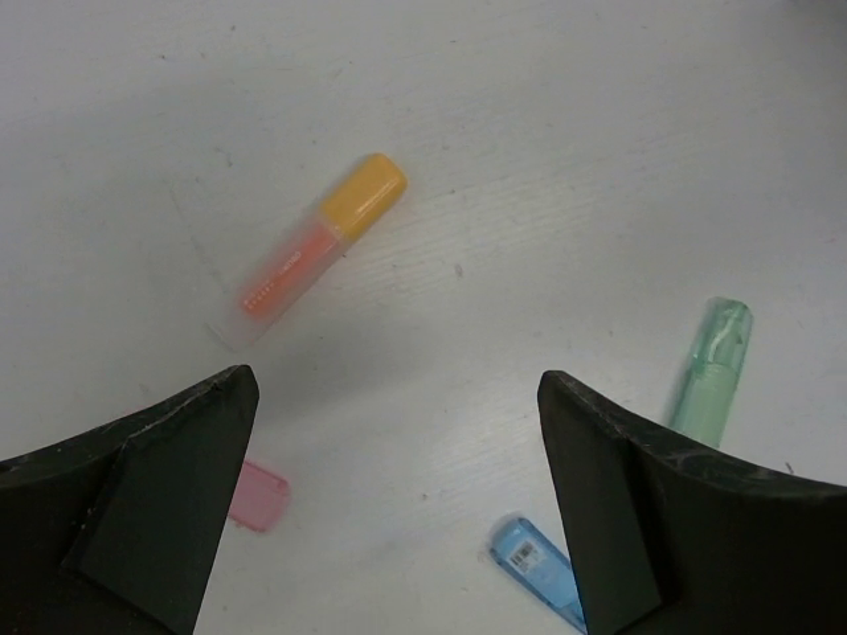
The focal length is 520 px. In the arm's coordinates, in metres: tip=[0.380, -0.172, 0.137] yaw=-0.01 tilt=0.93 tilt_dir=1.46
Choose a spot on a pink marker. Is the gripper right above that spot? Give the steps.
Pink marker: at (261, 496)
Where the gripper would land: (374, 364)
Offset right in the picture ≈ -0.055 m
Offset up in the picture ≈ -0.064 m
Picture right, in the arm's axes = (cos(yaw), sin(yaw)) = (cos(-0.01), sin(-0.01)) = (1.000, -0.010)
Picture up, in the arm's axes = (-sin(yaw), cos(yaw)) = (0.010, 1.000)
Move = offset right · picture right + offset up · picture up = -0.055 · (1.000, -0.010) + (-0.064) · (0.010, 1.000) = (-0.056, -0.063) m
Target = tip + move = (0.380, -0.172) + (-0.056, -0.063) = (0.324, -0.235) m
Distance to move = √((-0.056)² + (-0.063)²) = 0.084 m
Lined up (within 0.02 m)? 0.084 ≥ 0.02, so no
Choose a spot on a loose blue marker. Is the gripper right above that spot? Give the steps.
Loose blue marker: at (536, 568)
Where the gripper would land: (374, 364)
Offset right in the picture ≈ 0.082 m
Offset up in the picture ≈ -0.104 m
Picture right, in the arm's axes = (cos(yaw), sin(yaw)) = (cos(-0.01), sin(-0.01)) = (1.000, -0.010)
Picture up, in the arm's axes = (-sin(yaw), cos(yaw)) = (0.010, 1.000)
Move = offset right · picture right + offset up · picture up = 0.082 · (1.000, -0.010) + (-0.104) · (0.010, 1.000) = (0.081, -0.105) m
Target = tip + move = (0.380, -0.172) + (0.081, -0.105) = (0.461, -0.277) m
Distance to move = √(0.081² + (-0.105)²) = 0.133 m
Lined up (within 0.02 m)? 0.133 ≥ 0.02, so no
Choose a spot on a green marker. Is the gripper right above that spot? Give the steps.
Green marker: at (713, 372)
Where the gripper would land: (374, 364)
Offset right in the picture ≈ 0.180 m
Offset up in the picture ≈ -0.004 m
Picture right, in the arm's axes = (cos(yaw), sin(yaw)) = (cos(-0.01), sin(-0.01)) = (1.000, -0.010)
Picture up, in the arm's axes = (-sin(yaw), cos(yaw)) = (0.010, 1.000)
Move = offset right · picture right + offset up · picture up = 0.180 · (1.000, -0.010) + (-0.004) · (0.010, 1.000) = (0.180, -0.006) m
Target = tip + move = (0.380, -0.172) + (0.180, -0.006) = (0.560, -0.178) m
Distance to move = √(0.180² + (-0.006)²) = 0.180 m
Lined up (within 0.02 m)? 0.180 ≥ 0.02, so no
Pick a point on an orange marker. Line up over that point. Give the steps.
Orange marker: at (320, 250)
Where the gripper would land: (374, 364)
Offset right in the picture ≈ -0.028 m
Offset up in the picture ≈ 0.055 m
Picture right, in the arm's axes = (cos(yaw), sin(yaw)) = (cos(-0.01), sin(-0.01)) = (1.000, -0.010)
Picture up, in the arm's axes = (-sin(yaw), cos(yaw)) = (0.010, 1.000)
Move = offset right · picture right + offset up · picture up = -0.028 · (1.000, -0.010) + 0.055 · (0.010, 1.000) = (-0.027, 0.055) m
Target = tip + move = (0.380, -0.172) + (-0.027, 0.055) = (0.353, -0.117) m
Distance to move = √((-0.027)² + 0.055²) = 0.061 m
Lined up before the move (within 0.02 m)? 0.061 ≥ 0.02, so no
